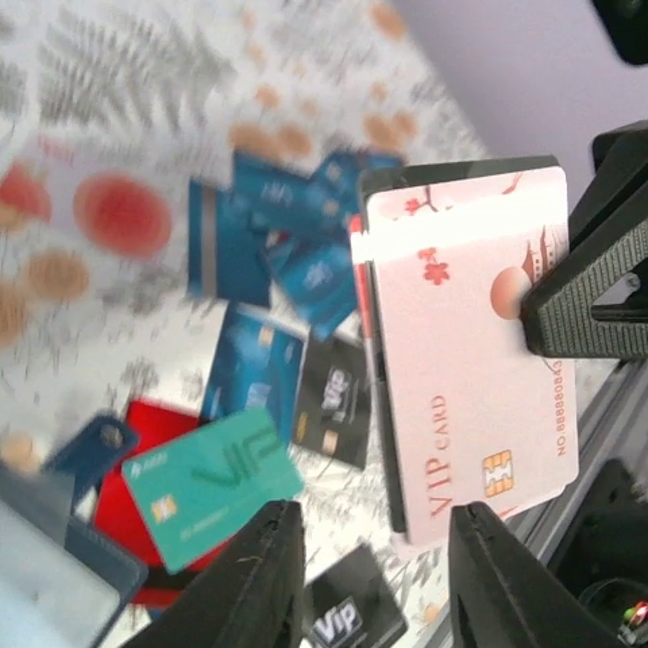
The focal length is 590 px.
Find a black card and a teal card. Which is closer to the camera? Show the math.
Black card: pixel (331, 405), depth ≈ 35.9 cm
Teal card: pixel (204, 479), depth ≈ 28.8 cm
Depths: 28.8 < 35.9
Closer: teal card
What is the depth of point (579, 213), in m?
0.155
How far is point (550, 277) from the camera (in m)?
0.140
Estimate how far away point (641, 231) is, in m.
0.138
